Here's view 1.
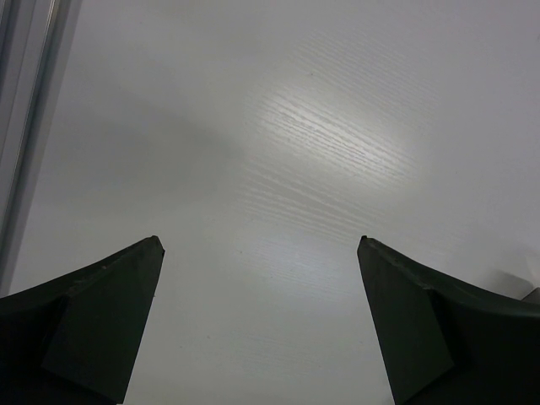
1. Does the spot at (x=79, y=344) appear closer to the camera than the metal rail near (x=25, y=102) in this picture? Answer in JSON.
{"result": true}
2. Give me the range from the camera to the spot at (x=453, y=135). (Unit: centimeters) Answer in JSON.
{"result_cm": 30.0}
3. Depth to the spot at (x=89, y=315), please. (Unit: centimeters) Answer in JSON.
{"result_cm": 9.1}
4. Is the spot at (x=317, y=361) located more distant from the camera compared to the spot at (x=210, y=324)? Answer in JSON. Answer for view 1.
{"result": true}
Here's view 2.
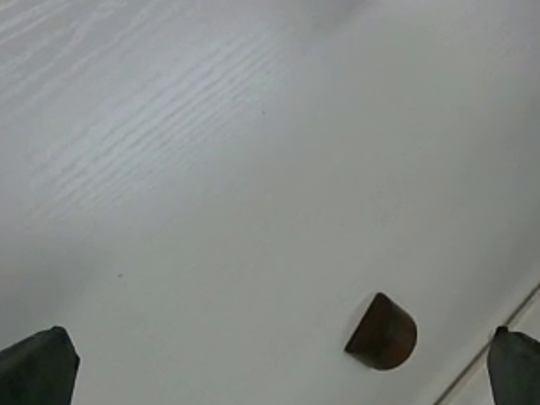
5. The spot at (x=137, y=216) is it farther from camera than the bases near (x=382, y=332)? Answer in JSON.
{"result": false}
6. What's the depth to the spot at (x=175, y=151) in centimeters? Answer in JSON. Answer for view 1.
{"result_cm": 25.1}
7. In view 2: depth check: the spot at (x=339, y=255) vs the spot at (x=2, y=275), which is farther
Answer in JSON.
{"result": "spot at (x=339, y=255)"}
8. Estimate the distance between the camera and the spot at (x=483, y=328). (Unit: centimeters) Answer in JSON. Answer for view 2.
{"result_cm": 43.2}
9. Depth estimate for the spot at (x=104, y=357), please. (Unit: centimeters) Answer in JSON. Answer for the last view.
{"result_cm": 25.9}
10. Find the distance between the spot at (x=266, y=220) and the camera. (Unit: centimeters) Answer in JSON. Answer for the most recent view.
{"result_cm": 29.4}
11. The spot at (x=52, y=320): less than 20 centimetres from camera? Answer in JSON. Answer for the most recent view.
{"result": false}
